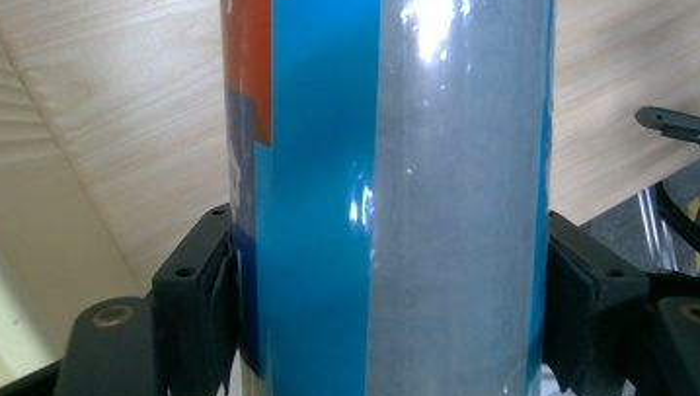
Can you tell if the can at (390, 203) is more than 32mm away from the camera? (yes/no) Yes
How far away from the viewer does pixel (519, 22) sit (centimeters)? Looks like 6.3cm.
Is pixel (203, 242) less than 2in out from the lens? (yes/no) No
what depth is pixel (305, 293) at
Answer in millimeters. Maybe 66mm.
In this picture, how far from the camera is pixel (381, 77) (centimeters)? I'd say 5.9cm.
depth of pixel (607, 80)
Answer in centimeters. It's 35.5cm away.
